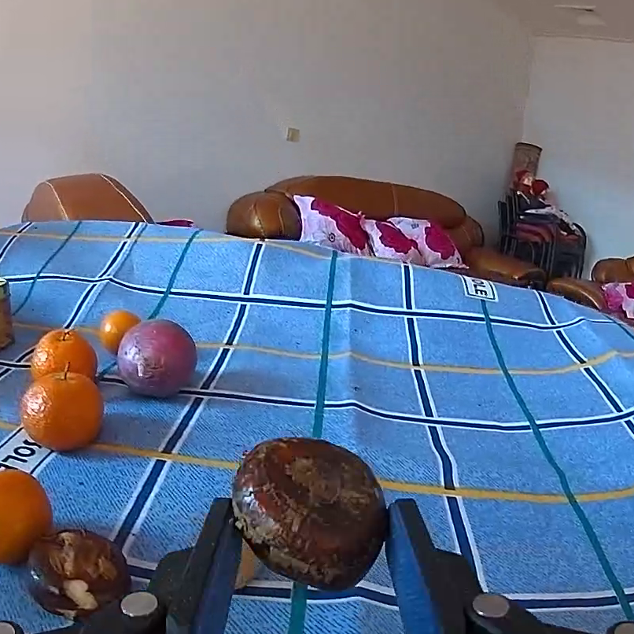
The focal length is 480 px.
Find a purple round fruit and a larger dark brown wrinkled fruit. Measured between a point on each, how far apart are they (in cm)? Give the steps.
Purple round fruit: pixel (157, 355), depth ≈ 27.9 cm
Larger dark brown wrinkled fruit: pixel (311, 511), depth ≈ 10.7 cm
Offset across the image ≈ 10.3 cm
Depth offset = 27.9 - 10.7 = 17.2 cm
Straight-line distance = sqrt(offset across the image^2 + depth offset^2) = sqrt(10.3^2 + 17.2^2) = 20.0 cm
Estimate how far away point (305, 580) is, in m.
0.106
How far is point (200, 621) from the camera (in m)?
0.072
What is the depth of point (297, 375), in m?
0.352
